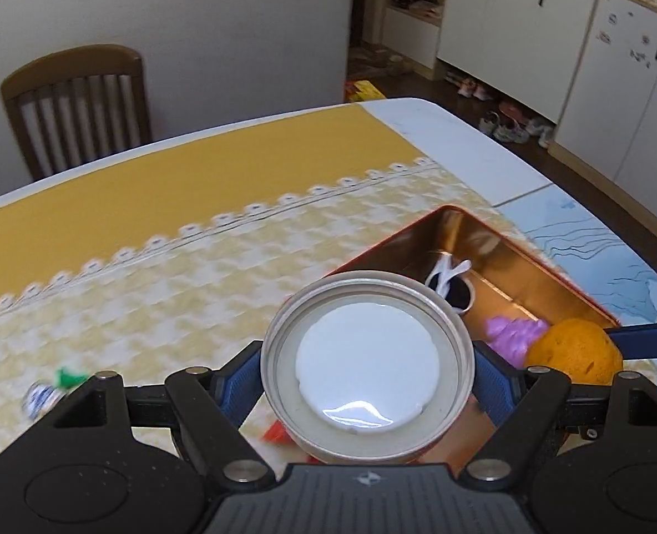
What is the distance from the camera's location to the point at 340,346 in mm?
142

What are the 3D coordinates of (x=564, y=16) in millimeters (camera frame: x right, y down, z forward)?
(1124, -1223, 1510)

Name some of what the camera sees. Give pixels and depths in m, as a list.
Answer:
- round tin lid [365,368]: 0.137 m

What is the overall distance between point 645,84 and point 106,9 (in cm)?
204.2

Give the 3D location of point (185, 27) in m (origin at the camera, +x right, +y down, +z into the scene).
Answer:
(-0.408, -0.643, 0.951)

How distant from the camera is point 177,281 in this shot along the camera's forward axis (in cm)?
34.6

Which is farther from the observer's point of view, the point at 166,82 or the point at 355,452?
the point at 166,82

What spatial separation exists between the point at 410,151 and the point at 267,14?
85.1 cm

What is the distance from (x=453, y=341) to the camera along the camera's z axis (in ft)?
0.446

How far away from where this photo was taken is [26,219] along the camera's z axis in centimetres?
39.3

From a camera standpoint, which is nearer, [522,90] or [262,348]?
[262,348]

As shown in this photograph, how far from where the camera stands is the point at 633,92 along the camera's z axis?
4.511 ft

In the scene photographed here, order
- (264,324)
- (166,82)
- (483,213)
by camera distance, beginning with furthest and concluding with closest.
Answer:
(166,82) > (483,213) > (264,324)

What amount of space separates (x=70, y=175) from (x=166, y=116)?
0.751 metres

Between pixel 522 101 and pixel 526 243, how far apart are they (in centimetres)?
200.0

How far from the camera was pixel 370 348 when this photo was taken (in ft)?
0.463

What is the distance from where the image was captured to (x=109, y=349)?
29.5 cm

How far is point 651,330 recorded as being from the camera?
0.159 m
